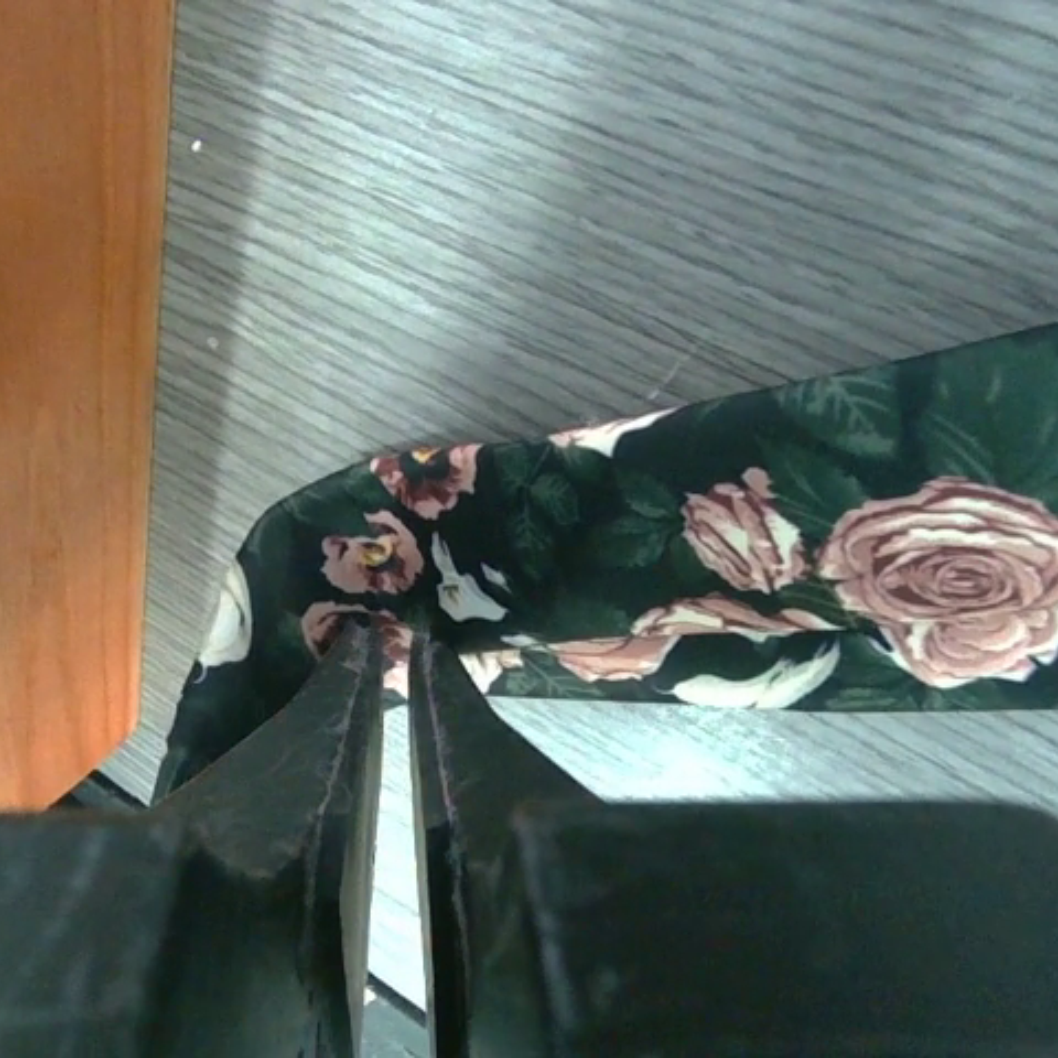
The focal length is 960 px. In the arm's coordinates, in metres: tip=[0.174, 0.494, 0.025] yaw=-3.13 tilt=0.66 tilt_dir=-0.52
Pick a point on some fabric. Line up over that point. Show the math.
Fabric: pixel (1010, 523)
Going straight down, the gripper lands at: (430, 620)
Gap right in the image ≈ 0.073 m
Gap up in the image ≈ 0.046 m
Image right, in the arm's axes = (cos(yaw), sin(yaw)) = (cos(-3.13), sin(-3.13)) = (-1.000, -0.012)
Image up, in the arm's axes = (-sin(yaw), cos(yaw)) = (0.012, -1.000)
Move = gap right × image right + gap up × image up = 0.073 × (-1.000, -0.012) + 0.046 × (0.012, -1.000) = (-0.072, -0.047) m
Target = tip + move = (0.174, 0.494) + (-0.072, -0.047) = (0.102, 0.447) m
Length of the move = √((-0.072)² + (-0.047)²) = 0.086 m
Lined up before moving (within 0.02 m)? 0.086 ≥ 0.02, so no
